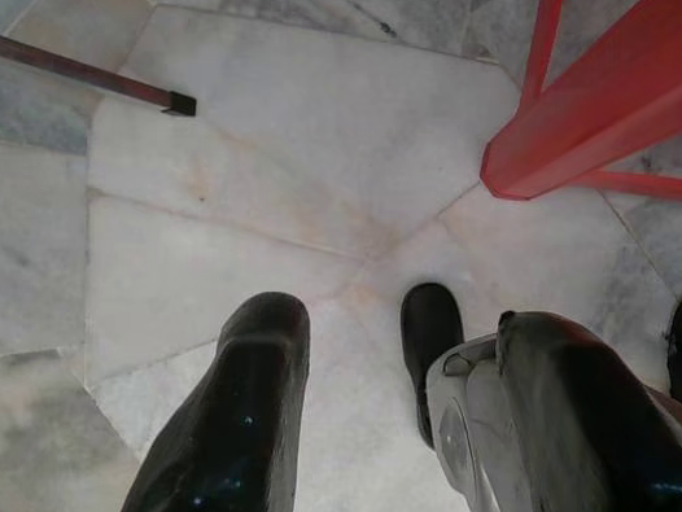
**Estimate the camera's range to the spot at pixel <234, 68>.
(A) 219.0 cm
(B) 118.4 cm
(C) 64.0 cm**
C

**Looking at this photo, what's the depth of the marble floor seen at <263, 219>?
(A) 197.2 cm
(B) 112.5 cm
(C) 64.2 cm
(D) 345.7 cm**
C

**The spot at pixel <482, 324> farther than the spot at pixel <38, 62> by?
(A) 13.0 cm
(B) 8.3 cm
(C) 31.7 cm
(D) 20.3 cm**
A

